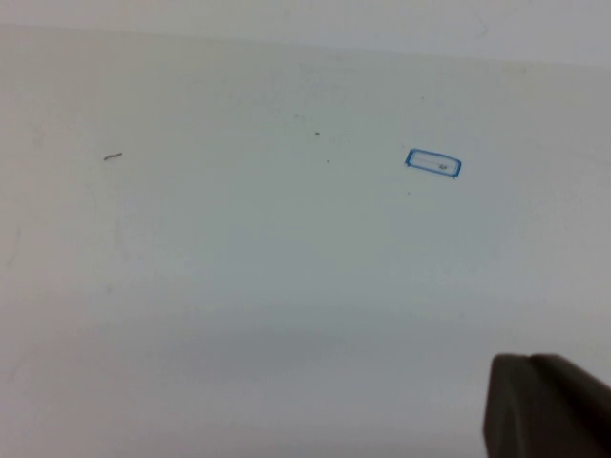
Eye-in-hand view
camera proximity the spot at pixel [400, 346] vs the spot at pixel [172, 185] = The spot at pixel [400, 346]
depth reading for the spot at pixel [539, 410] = 9.0 cm
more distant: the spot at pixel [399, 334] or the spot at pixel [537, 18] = The spot at pixel [537, 18]
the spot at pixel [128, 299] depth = 30.7 cm
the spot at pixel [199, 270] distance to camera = 32.6 cm
